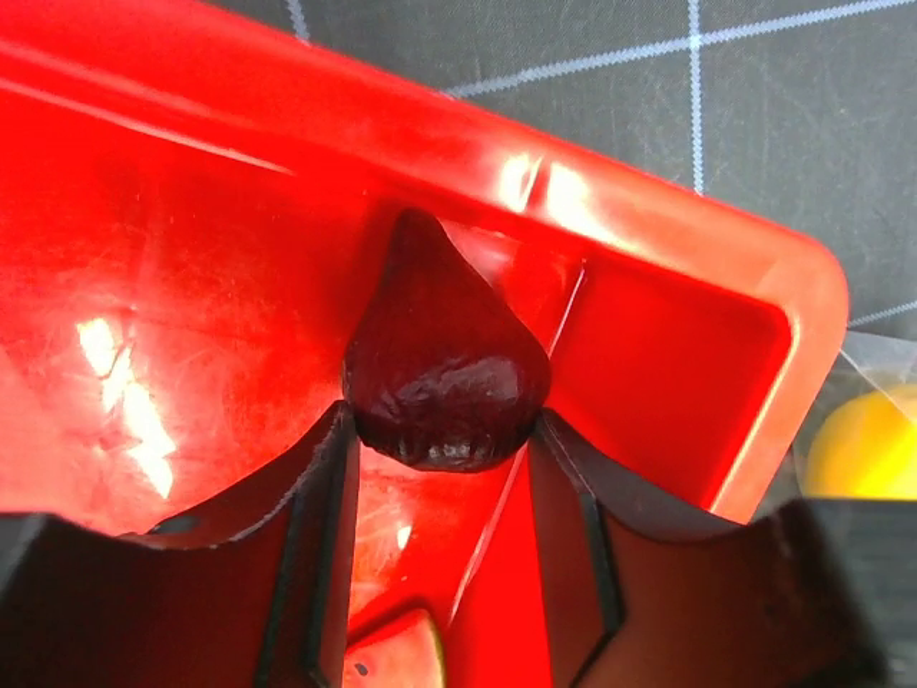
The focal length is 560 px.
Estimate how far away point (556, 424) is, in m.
0.123
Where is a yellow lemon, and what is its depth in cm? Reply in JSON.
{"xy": [864, 447], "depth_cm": 18.9}
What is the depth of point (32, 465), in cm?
15.6
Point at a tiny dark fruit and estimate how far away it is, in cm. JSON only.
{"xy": [447, 379], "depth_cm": 11.7}
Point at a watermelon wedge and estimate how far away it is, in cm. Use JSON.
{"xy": [399, 655], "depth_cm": 19.0}
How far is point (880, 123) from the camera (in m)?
0.186
